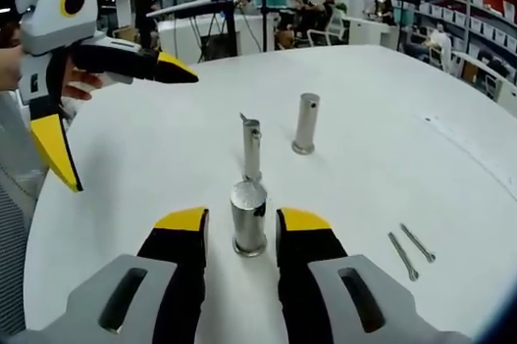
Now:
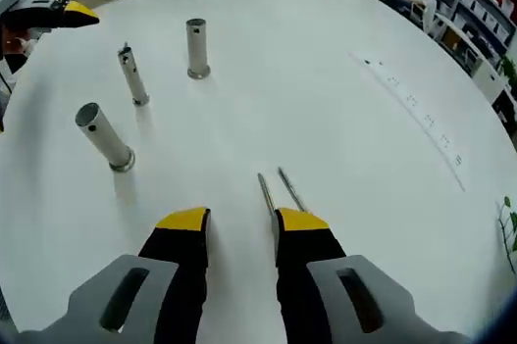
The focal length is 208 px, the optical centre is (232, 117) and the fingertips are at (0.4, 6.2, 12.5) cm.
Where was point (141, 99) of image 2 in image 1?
[255, 176]
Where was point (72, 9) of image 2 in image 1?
[167, 60]
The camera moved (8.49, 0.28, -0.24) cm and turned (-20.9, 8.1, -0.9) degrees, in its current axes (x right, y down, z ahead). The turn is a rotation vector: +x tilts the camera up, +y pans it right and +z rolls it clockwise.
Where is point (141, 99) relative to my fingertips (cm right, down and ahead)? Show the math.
Same point in image 1: (255, 176)
Lens distortion: too large to triangulate
Depth ≈ 19.4 cm
Right of the camera ≈ -9.1 cm
Down from the camera ≈ -1.8 cm
Offset = (right, down, depth) - fingertips = (-9.1, -1.8, 19.4) - (0.4, 6.2, 12.5) = (-9.5, -8.0, 6.9) cm
Between the fingers? no
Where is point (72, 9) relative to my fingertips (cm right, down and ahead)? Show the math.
Same point in image 1: (167, 60)
Lens distortion: too large to triangulate
Depth ≈ 14.7 cm
Right of the camera ≈ -17.0 cm
Down from the camera ≈ -11.5 cm
Offset = (right, down, depth) - fingertips = (-17.0, -11.5, 14.7) - (0.4, 6.2, 12.5) = (-17.4, -17.7, 2.2) cm
Between the fingers? no
